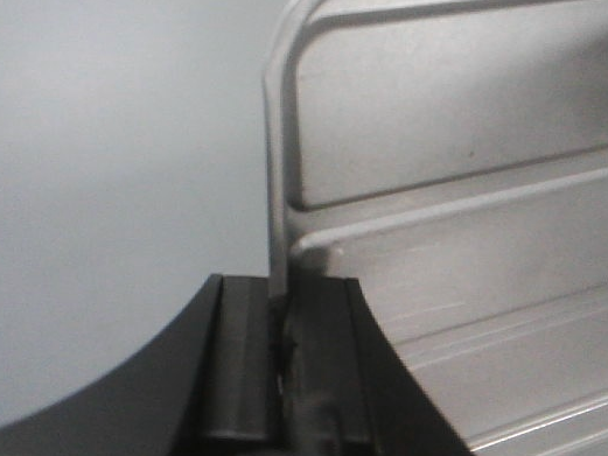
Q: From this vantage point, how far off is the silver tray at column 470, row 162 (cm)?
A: Somewhere near 16.3 cm.
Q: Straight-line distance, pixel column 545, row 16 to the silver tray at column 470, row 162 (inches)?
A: Roughly 1.6 in.
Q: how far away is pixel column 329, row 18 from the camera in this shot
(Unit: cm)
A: Somewhere near 11.7 cm.
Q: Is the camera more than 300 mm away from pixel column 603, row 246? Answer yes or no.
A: No.
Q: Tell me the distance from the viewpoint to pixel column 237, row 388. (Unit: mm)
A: 86 mm.
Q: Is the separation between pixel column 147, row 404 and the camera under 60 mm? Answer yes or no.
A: No.
